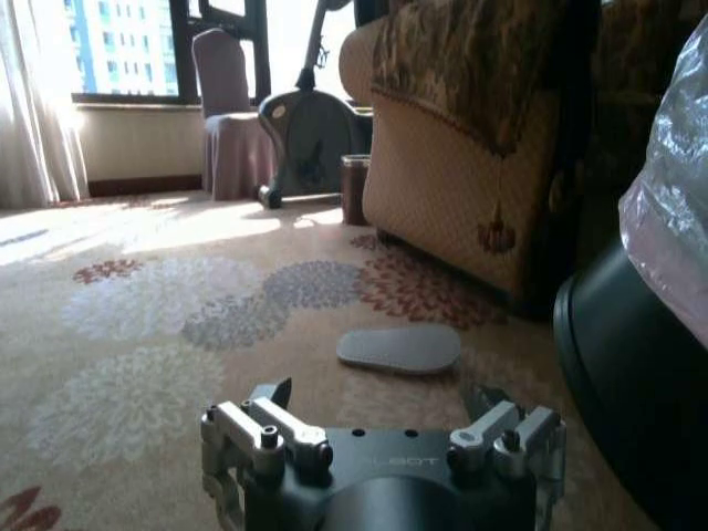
How far apart, point to point, are point [465, 127] and point [578, 501]? Answer in centimetres. 60
How far apart, point to point, are point [142, 200] and point [32, 270]? Answer in centimetres. 120
How far apart, point to point, are point [108, 162] and point [61, 267]? Answer in centimetres. 152
Let me know the depth of point [578, 501]. Answer in centimetres. 52
Does the gap between the lens and point [465, 127] exceed 160 cm? True or false? false
Depth of point [474, 183] from the viewer? Answer in centimetres. 107
Tell which is farther away: point [142, 200] or point [61, 267]. point [142, 200]
Point [32, 270] or point [108, 162]: which one is farther away from the camera? point [108, 162]
